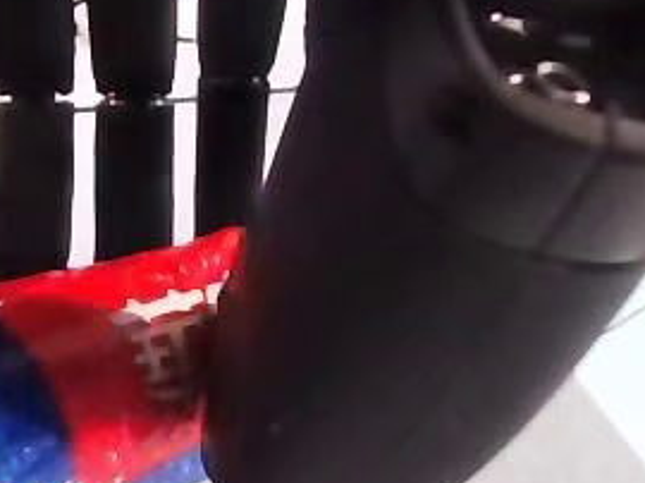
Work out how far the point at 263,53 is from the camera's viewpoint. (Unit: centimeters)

12.9 centimeters

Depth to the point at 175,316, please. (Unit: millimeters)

96 millimeters

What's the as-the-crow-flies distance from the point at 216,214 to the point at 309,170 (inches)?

3.0 inches

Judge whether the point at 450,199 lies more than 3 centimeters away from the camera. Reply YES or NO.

YES

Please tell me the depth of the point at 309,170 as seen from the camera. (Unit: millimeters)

63 millimeters

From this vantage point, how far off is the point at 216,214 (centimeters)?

13.6 centimeters

